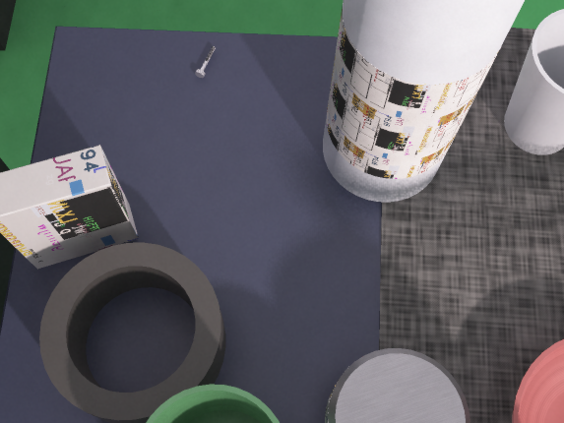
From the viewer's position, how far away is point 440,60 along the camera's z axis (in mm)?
336

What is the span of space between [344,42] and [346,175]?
4.98 inches

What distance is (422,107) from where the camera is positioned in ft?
1.236

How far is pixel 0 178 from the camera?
40.3cm

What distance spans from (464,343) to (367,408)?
0.091 meters

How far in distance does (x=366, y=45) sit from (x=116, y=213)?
19.1 cm

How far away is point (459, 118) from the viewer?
410 mm

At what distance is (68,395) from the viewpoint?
401 millimetres

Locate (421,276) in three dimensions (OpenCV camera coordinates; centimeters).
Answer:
(9.6, 4.5, 47.9)

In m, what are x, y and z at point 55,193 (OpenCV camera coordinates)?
(-0.129, -0.010, 0.400)

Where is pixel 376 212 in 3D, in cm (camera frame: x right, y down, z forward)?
(6.8, 0.1, 49.8)

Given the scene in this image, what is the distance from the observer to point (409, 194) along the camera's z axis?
0.495 meters

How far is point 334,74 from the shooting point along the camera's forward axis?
0.420 m

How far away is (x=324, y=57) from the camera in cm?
54.7

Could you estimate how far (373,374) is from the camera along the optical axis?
1.374 feet
